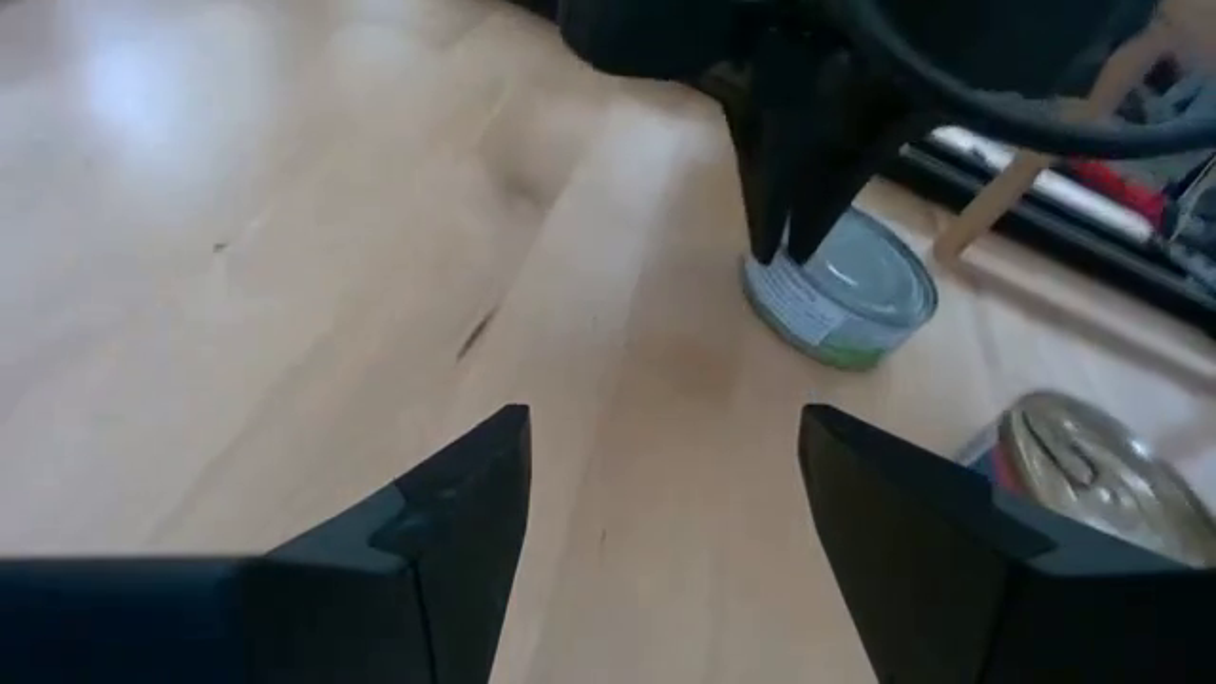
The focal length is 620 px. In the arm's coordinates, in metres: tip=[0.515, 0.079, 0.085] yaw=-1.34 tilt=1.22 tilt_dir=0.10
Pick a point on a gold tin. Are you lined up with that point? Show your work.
Gold tin: at (1091, 466)
Where the gripper would land, going straight down: (546, 622)
Offset right in the picture ≈ 0.184 m
Offset up in the picture ≈ 0.063 m
Picture right, in the arm's axes = (cos(yaw), sin(yaw)) = (cos(-1.34), sin(-1.34)) = (0.229, -0.973)
Picture up, in the arm's axes = (-sin(yaw), cos(yaw)) = (0.973, 0.229)
Move = offset right * picture right + offset up * picture up = 0.184 * (0.229, -0.973) + 0.063 * (0.973, 0.229) = (0.103, -0.165) m
Target = tip + move = (0.515, 0.079) + (0.103, -0.165) = (0.618, -0.086) m
Length of the move = sqrt(0.103^2 + (-0.165)^2) = 0.195 m
Lined up (within 0.02 m)? 0.195 >= 0.02, so no
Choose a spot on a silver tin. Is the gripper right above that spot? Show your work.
Silver tin: at (842, 285)
Where the gripper would land, going straight down: (546, 622)
Offset right in the picture ≈ 0.108 m
Offset up in the picture ≈ 0.141 m
Picture right, in the arm's axes = (cos(yaw), sin(yaw)) = (cos(-1.34), sin(-1.34)) = (0.229, -0.973)
Picture up, in the arm's axes = (-sin(yaw), cos(yaw)) = (0.973, 0.229)
Move = offset right * picture right + offset up * picture up = 0.108 * (0.229, -0.973) + 0.141 * (0.973, 0.229) = (0.162, -0.073) m
Target = tip + move = (0.515, 0.079) + (0.162, -0.073) = (0.677, 0.006) m
Length of the move = sqrt(0.162^2 + (-0.073)^2) = 0.178 m
Lined up (within 0.02 m)? 0.178 >= 0.02, so no
